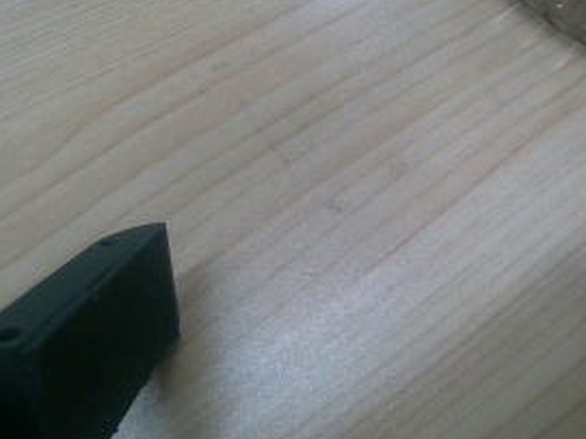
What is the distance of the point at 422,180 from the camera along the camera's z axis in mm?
108

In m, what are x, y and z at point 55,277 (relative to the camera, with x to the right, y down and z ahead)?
(-0.033, 0.008, 0.070)

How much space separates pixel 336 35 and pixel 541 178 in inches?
2.67

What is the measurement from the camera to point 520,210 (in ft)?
0.335

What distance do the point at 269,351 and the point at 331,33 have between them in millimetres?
88

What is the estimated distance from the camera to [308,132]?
118 mm

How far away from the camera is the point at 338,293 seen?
0.100m

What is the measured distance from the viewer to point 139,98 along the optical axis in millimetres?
128

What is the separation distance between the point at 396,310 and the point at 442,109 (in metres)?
0.054

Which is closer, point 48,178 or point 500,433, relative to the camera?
point 500,433

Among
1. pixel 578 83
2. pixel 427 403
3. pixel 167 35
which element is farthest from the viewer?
pixel 167 35

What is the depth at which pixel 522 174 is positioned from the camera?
4.17 inches

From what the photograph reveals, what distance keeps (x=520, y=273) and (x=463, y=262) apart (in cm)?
1.2

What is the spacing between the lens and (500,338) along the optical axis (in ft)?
0.299

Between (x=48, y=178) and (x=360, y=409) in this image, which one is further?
(x=48, y=178)

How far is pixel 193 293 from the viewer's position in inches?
4.08

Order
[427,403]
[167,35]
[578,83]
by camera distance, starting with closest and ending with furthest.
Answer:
[427,403] < [578,83] < [167,35]

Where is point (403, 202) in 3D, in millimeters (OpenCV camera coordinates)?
(26, -4, 107)

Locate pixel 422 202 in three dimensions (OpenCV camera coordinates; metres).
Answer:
(0.030, -0.004, 0.106)

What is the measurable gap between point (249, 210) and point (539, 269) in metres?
0.066

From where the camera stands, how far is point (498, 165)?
10.8 centimetres

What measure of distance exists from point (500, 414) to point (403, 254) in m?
0.037
